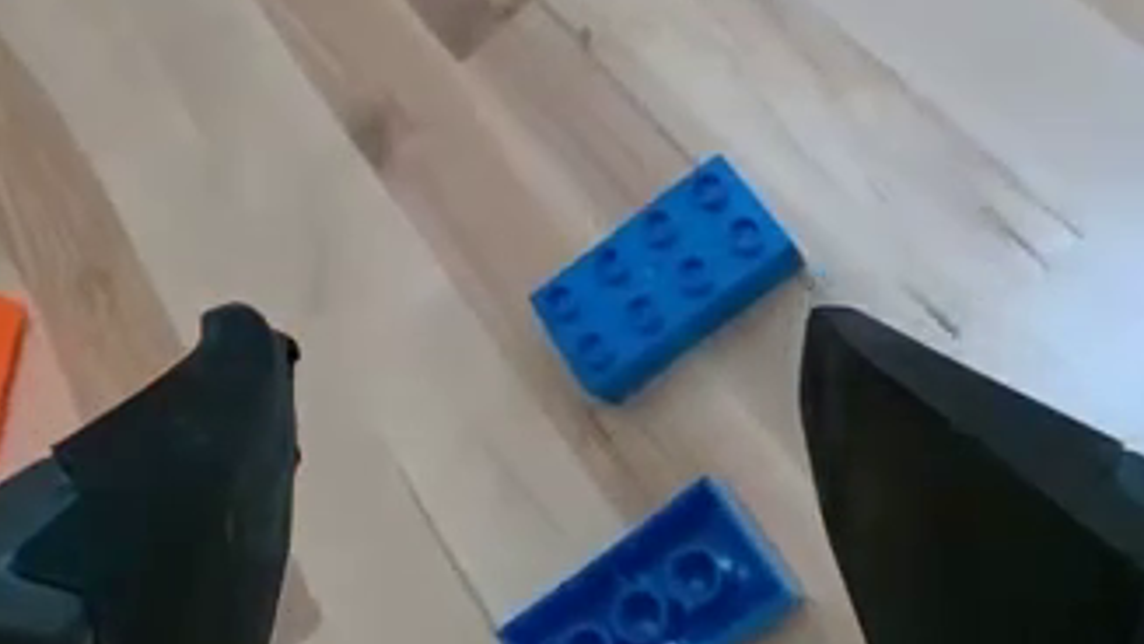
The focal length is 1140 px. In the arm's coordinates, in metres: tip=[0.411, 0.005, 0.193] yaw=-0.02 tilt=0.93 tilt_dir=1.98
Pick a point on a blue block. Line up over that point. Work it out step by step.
Blue block: at (687, 586)
Where the gripper would land: (897, 581)
Offset right in the image: about -0.045 m
Offset up in the image: about 0.000 m
Image right, in the arm's axes = (cos(yaw), sin(yaw)) = (cos(-0.02), sin(-0.02)) = (1.000, -0.020)
Image up, in the arm's axes = (-sin(yaw), cos(yaw)) = (0.020, 1.000)
Move = offset right * image right + offset up * image up = -0.045 * (1.000, -0.020) + 0.000 * (0.020, 1.000) = (-0.045, 0.001) m
Goal = tip + move = (0.411, 0.005) + (-0.045, 0.001) = (0.366, 0.006) m
Distance to move = sqrt((-0.045)^2 + 0.001^2) = 0.045 m
Already lined up (within 0.02 m)? 0.045 >= 0.02, so no
